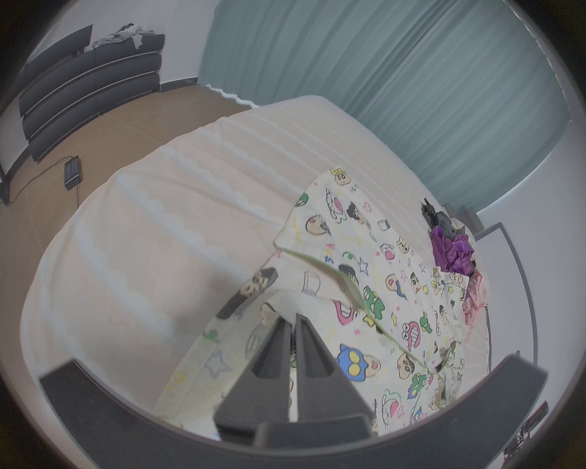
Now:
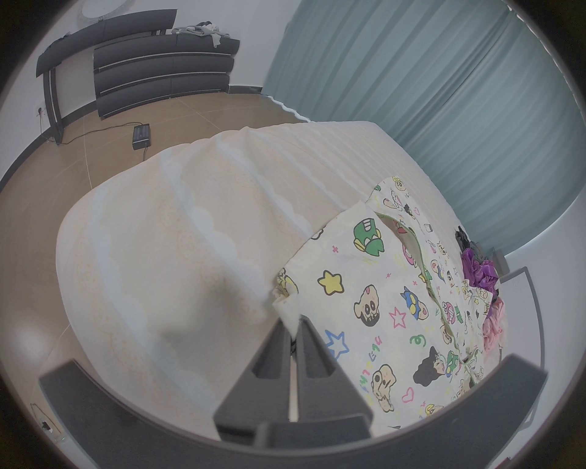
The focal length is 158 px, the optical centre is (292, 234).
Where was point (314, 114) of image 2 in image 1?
[256, 94]
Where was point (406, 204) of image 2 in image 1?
[350, 204]
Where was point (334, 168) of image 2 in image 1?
[229, 194]
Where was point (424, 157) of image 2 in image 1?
[381, 123]
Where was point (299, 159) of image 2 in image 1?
[170, 206]
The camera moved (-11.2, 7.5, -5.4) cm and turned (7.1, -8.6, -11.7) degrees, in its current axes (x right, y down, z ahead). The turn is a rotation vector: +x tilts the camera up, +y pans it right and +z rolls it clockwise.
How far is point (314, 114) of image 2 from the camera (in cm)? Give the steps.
In image 1: (256, 94)
Lens distortion: too large to triangulate
Depth by eye ≈ 139.0 cm
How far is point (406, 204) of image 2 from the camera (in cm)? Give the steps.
In image 1: (350, 204)
Lens distortion: too large to triangulate
Depth by eye ≈ 31.6 cm
